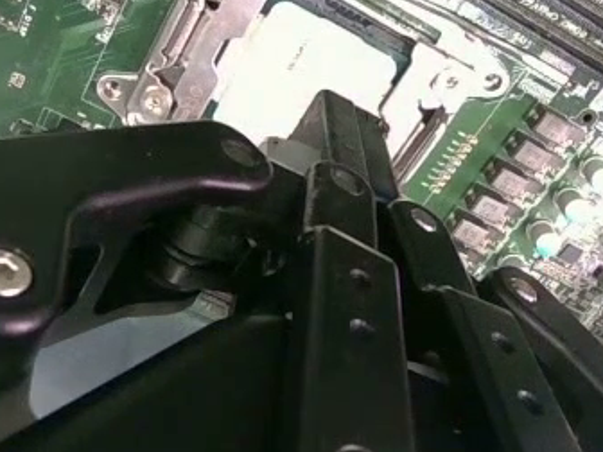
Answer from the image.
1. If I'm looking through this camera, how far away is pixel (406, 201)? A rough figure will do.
5 inches
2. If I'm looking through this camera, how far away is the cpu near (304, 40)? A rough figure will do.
7 inches
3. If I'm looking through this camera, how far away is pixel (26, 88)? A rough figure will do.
8 inches
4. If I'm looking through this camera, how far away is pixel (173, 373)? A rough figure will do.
3 inches
